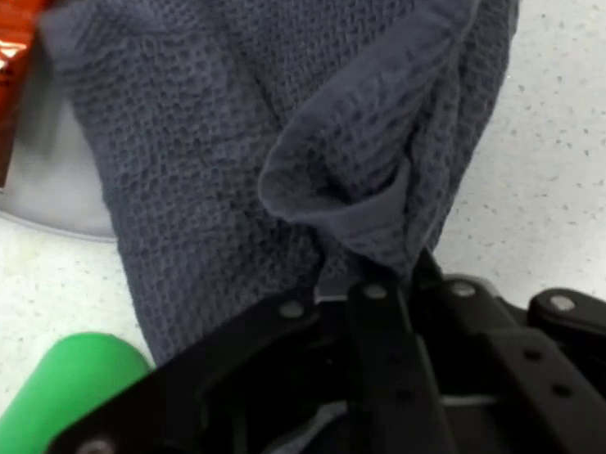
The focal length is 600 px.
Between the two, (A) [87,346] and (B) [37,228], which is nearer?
(B) [37,228]

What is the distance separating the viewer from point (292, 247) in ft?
0.538

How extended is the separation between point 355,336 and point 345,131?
2.06 inches

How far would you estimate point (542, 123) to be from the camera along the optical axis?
0.866ft

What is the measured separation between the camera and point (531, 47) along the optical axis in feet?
0.811

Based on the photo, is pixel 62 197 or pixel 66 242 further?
pixel 66 242

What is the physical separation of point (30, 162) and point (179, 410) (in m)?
0.198

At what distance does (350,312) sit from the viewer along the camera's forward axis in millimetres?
114

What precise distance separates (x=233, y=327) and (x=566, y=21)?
202mm

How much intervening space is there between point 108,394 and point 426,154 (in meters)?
0.205

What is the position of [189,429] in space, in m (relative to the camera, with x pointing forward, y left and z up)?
(0.089, 0.017, -0.030)

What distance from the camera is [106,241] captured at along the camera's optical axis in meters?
0.266

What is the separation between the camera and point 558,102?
0.260 m

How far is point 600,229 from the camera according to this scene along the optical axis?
292 mm

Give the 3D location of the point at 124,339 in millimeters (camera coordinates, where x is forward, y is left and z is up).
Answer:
(314, 94, -59)

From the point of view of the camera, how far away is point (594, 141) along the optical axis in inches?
10.60

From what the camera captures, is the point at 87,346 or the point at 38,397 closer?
the point at 38,397
